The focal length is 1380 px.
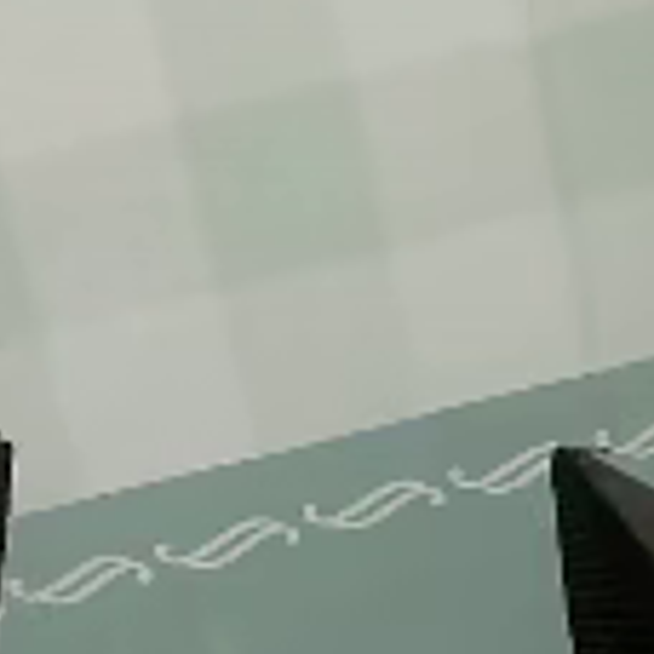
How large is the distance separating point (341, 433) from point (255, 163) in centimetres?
6.5

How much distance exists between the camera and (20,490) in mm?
311

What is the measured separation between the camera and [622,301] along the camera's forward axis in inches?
12.41

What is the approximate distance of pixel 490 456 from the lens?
321 mm

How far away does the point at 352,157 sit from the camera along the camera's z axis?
11.85 inches

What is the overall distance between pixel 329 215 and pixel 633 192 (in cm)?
6.9

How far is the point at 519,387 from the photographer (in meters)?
0.318

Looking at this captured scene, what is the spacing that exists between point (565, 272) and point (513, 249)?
1.3 cm

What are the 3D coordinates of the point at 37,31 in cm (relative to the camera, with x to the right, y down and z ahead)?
(-6.1, -6.2, 28.8)

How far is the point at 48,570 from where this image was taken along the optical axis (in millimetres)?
316

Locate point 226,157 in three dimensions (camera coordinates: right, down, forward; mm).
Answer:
(-22, -37, 298)

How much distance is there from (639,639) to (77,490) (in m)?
0.227

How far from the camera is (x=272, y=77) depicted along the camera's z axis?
0.295 m

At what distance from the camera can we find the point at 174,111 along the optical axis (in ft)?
0.966

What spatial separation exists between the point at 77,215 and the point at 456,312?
0.285 ft

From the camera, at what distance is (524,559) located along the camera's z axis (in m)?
0.327

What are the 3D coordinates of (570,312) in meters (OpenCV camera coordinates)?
(0.055, -0.003, 0.315)
